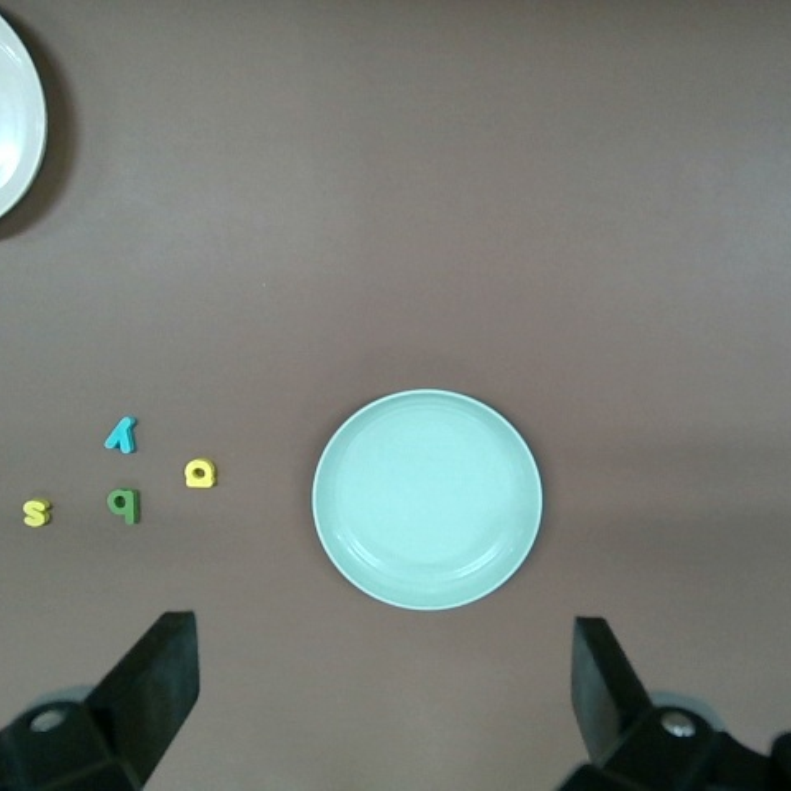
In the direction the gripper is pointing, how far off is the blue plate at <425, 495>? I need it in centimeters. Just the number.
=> 40.2
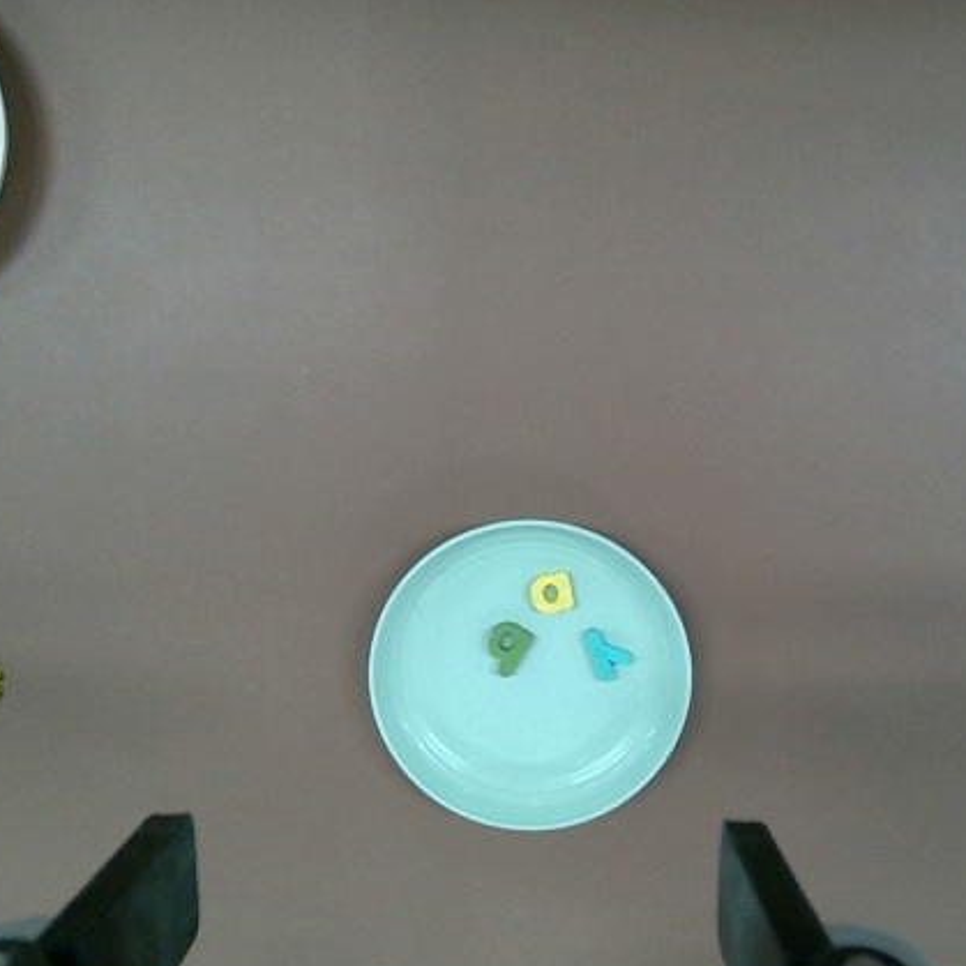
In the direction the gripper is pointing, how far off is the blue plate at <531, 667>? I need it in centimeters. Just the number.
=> 39.8
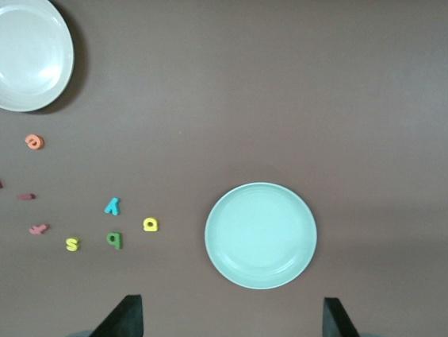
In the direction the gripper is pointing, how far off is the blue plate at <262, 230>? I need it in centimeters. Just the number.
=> 40.0
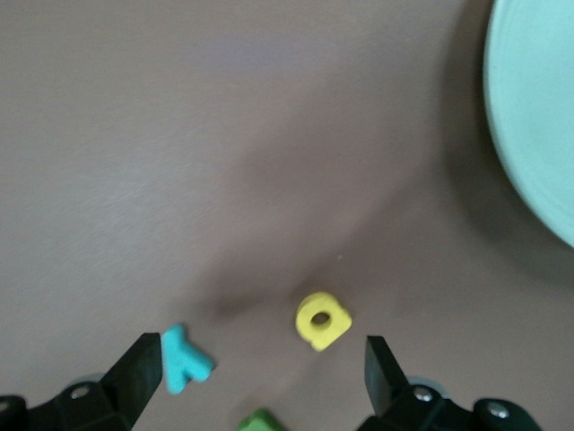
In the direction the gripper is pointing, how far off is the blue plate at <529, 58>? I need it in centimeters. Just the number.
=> 1.4
